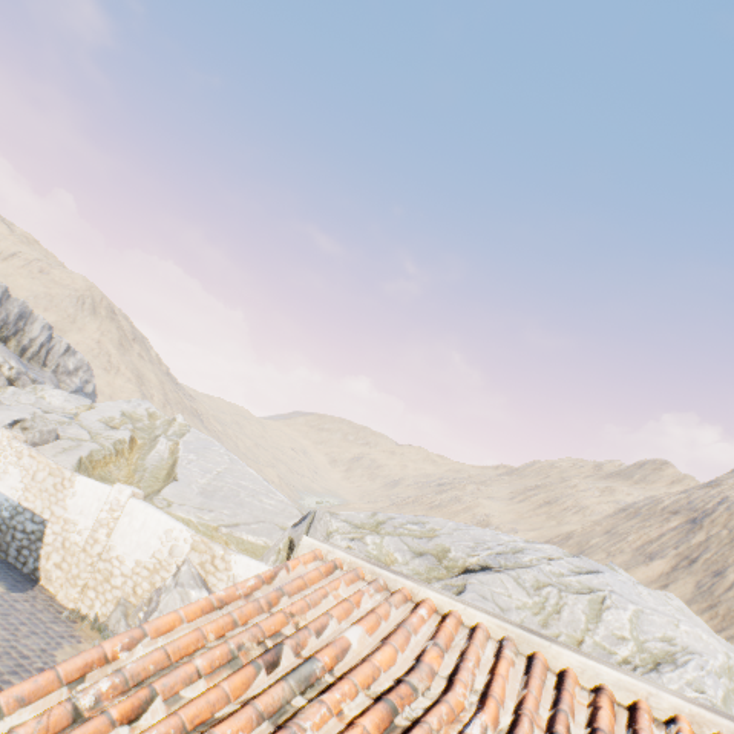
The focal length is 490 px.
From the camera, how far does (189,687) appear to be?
214 cm

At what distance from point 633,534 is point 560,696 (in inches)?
2299

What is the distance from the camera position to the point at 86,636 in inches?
455

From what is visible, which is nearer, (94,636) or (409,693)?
(409,693)

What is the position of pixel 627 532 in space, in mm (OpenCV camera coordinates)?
(28878, 18488, 53303)

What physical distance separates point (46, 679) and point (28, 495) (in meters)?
16.5

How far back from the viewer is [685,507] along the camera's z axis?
54230mm

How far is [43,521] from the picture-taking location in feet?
48.1

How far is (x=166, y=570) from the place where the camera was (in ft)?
40.3

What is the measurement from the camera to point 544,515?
7565cm

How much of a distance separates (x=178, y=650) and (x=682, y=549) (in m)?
53.1

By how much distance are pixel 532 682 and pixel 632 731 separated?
0.50 m

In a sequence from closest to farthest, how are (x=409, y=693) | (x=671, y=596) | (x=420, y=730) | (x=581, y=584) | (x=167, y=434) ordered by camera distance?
(x=420, y=730), (x=409, y=693), (x=581, y=584), (x=671, y=596), (x=167, y=434)

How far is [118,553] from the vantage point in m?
13.1

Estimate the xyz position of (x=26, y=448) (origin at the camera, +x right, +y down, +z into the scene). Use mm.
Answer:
(-11263, 2753, 16415)

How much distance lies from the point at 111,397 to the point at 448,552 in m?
68.1

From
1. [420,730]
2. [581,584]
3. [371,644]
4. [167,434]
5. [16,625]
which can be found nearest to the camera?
[420,730]

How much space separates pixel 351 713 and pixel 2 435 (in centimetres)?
1923

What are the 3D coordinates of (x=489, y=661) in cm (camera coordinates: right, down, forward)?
(72, 172, 280)

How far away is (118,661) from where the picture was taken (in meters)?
2.23

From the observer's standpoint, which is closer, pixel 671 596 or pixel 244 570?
pixel 244 570

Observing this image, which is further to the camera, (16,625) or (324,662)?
(16,625)

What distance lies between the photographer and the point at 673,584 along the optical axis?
3824 centimetres
